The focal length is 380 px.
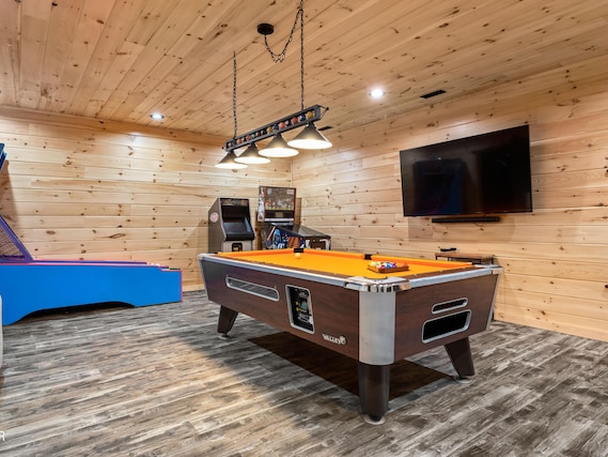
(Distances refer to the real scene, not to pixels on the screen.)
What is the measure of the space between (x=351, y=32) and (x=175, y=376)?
287 centimetres

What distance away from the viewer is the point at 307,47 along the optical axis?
3.13m

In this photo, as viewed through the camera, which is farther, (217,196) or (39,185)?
(217,196)

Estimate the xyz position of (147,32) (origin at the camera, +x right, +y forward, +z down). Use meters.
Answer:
(-1.18, 2.83, -1.48)

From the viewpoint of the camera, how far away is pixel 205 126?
5692 mm

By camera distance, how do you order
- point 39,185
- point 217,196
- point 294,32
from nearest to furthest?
point 294,32 < point 39,185 < point 217,196

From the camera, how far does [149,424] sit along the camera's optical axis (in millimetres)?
2011

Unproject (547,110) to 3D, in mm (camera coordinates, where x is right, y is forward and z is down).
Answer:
(2403, 3737, -1160)

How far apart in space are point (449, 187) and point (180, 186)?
398cm

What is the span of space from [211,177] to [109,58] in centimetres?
304

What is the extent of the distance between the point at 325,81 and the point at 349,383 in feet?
9.64

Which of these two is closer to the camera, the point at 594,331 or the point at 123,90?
the point at 594,331

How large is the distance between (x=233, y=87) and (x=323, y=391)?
10.3 ft

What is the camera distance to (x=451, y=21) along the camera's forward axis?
9.15 feet

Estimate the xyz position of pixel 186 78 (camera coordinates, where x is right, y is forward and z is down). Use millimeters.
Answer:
(-1181, 3754, -1503)

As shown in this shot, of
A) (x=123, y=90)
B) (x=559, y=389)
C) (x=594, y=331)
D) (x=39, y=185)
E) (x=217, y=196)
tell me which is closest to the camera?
(x=559, y=389)

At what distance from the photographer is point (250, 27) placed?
277 cm

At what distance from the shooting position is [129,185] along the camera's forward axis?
5.51 meters

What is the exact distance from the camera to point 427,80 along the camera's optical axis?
13.0 feet

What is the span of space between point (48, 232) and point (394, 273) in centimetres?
468

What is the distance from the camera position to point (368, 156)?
18.3ft

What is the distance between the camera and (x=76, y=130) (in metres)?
5.10

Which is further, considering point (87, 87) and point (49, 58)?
point (87, 87)
